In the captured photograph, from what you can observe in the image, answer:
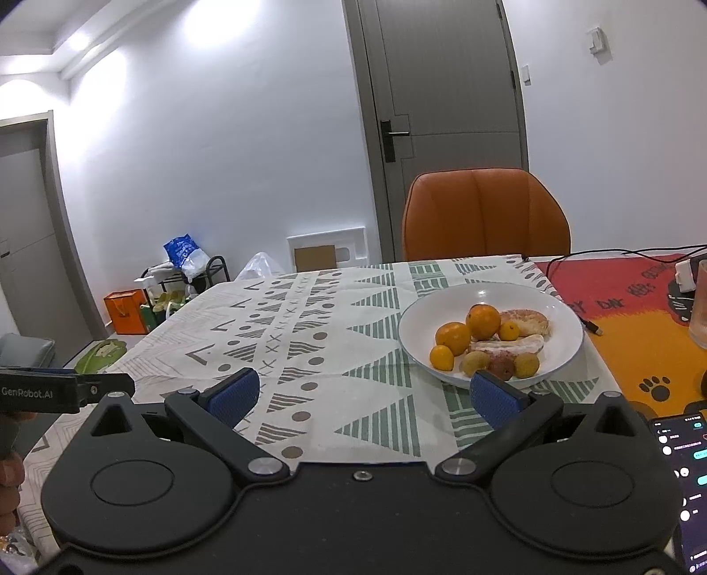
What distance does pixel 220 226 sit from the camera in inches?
75.79

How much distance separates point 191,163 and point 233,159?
0.321m

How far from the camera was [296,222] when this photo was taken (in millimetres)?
1874

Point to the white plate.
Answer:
(560, 354)

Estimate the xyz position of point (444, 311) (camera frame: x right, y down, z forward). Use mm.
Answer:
(103, 24, 410)

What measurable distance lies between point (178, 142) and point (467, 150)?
175.8 cm

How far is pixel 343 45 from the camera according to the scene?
1.432 meters

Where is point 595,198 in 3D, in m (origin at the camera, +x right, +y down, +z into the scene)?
(0.883, -0.352, 0.988)

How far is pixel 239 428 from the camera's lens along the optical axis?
291 millimetres

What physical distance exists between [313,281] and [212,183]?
1.595 metres

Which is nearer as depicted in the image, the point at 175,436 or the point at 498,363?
the point at 175,436

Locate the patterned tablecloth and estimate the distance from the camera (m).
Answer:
[336,354], 0.394 m

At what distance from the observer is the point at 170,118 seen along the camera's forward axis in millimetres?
1650

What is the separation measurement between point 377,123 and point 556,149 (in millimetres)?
930

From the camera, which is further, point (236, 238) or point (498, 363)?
point (236, 238)

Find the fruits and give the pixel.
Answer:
(486, 340)

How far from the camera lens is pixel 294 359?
396 mm

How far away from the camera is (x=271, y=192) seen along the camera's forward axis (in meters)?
1.814

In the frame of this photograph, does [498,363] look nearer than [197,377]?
Yes

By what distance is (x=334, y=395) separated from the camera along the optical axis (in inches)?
12.83
